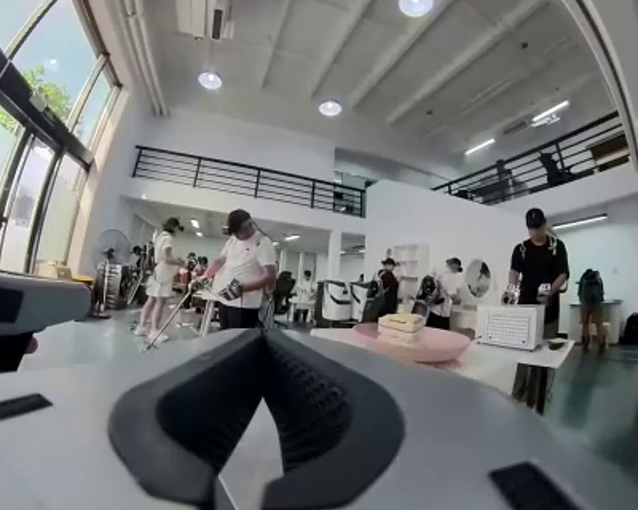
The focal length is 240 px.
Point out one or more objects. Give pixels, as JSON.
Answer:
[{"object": "pink plate", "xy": [417, 343]}]

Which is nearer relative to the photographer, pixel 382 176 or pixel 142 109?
pixel 142 109

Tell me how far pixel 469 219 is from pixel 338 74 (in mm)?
4322

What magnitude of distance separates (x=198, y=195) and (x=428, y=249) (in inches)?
196.54

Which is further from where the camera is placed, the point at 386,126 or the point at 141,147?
the point at 386,126

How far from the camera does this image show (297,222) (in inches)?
228.08

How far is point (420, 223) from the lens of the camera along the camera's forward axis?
4.758 metres

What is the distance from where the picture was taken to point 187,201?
15.877ft

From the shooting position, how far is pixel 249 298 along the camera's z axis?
1.962 metres

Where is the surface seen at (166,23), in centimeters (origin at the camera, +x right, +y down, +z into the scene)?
(-275.1, -443.3, 268.1)

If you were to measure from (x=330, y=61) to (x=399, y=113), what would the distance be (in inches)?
96.14

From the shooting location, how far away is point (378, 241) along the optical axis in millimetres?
5542

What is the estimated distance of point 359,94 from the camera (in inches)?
209.94

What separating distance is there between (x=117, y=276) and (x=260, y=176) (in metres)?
3.874

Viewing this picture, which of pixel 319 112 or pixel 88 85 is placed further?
pixel 319 112

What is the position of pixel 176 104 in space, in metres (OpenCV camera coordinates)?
(-3.485, -3.736, 4.555)

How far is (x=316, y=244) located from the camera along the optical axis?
6578mm

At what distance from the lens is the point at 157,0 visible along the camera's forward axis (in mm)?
2162
